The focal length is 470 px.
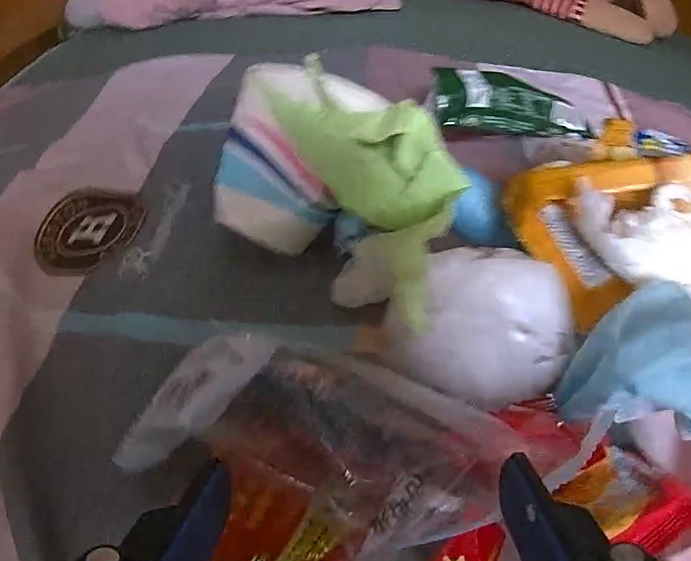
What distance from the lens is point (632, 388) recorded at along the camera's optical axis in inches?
4.96

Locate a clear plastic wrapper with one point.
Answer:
[344,434]

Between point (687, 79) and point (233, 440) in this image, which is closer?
point (233, 440)

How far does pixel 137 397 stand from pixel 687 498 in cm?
22.7

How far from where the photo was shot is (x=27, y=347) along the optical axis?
20.3 cm

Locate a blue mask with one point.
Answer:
(659,359)

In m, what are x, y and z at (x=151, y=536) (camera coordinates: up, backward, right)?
(-0.047, -0.075, -0.038)

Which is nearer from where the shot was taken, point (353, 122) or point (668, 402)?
point (668, 402)

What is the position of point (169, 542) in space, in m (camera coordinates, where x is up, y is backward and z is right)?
(-0.047, -0.073, -0.033)

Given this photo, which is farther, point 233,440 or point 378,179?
point 378,179

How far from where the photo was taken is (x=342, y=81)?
205mm

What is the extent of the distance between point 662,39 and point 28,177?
1.23 metres

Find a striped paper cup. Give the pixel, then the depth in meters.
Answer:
(258,182), 0.223 meters

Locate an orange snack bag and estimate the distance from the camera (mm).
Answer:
(627, 198), 181 mm

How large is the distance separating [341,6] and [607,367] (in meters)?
0.67

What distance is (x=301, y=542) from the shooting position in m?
0.12

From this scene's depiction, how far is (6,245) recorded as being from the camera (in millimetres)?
259

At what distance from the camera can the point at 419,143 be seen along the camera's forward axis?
0.19 metres

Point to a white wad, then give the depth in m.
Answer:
[481, 320], 0.155 m

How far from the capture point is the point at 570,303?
179 millimetres

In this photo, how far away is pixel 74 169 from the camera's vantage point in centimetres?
32.2
